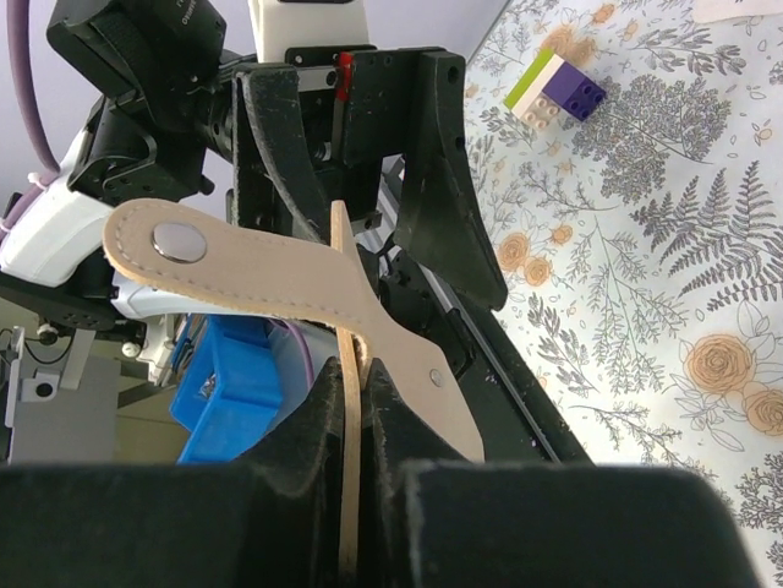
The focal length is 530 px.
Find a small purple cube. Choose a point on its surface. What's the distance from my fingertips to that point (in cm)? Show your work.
Where the fingertips would meet: at (355, 365), depth: about 14.9 cm
Small purple cube: at (575, 92), depth: about 46.6 cm
Ahead = object depth - fingertip depth = 46.6 - 14.9 = 31.7 cm
Right of the fingertips: about 19.3 cm
Down from the fingertips: about -20.2 cm
Total distance = sqrt(ahead^2 + right^2 + down^2) = sqrt(31.7^2 + 19.3^2 + (-20.2)^2) = 42.3 cm
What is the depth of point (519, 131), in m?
0.557
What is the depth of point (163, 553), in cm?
3.1
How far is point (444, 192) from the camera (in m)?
0.254
